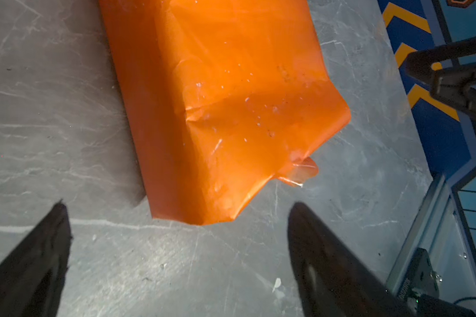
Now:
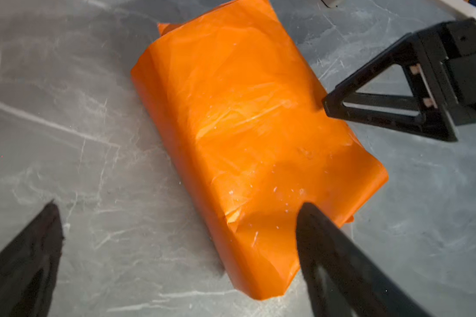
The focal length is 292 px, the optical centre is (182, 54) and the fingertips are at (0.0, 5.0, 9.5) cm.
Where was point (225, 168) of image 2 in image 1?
[197, 54]
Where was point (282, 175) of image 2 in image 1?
[257, 87]
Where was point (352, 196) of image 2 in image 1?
[320, 128]
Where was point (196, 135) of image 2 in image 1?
[171, 0]
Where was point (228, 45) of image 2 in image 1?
out of view
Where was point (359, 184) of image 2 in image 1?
[327, 118]
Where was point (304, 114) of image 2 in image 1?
[290, 31]
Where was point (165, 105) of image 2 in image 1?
out of view
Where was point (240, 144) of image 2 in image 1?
[219, 34]
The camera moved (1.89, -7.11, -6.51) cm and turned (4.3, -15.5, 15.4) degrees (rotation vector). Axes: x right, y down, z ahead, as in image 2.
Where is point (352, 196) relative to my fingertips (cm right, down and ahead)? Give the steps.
Same point in image 1: (320, 128)
Lens distortion: small
Without the rotation = (320, 128) rotated by (-4.3, 15.5, -15.4) degrees = (461, 109)
Disparity in x = 461 − 352 = 109 px
Pixels from centre = 461 − 182 = 279 px
Depth = (focal length × move right − pixels from centre × move ahead) / disparity = (292 × 1.89 − 279 × (-6.51)) / 109 = (551.88 − (-1816.29)) / 109 = 2368.17 / 109 = 21.7 cm
Right of the camera ≈ 12.6 cm
Down from the camera ≈ 9.9 cm
From the fingertips = (right, down, depth) − fingertips = (12.6, 9.9, 21.7) − (0.0, 5.0, 9.5) = (12.6, 4.9, 12.2) cm
If I closed now, would that point be between the fingertips? no
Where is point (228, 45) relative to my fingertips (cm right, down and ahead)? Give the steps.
Same point in image 1: out of view, so can't triangulate
Depth by eye ≈ 24.6 cm
Right of the camera = (x − centre x) × depth / focal length = (228 − 182) × 24.6 / 292 = 3.9 cm
Down from the camera = (y − centre y) × depth / focal length = (45 − 54) × 24.6 / 292 = -0.8 cm
From the fingertips = (right, down, depth) − fingertips = (3.9, -0.8, 24.6) − (0.0, 5.0, 9.5) = (3.9, -5.8, 15.1) cm
If I closed now, would that point be between the fingertips? no
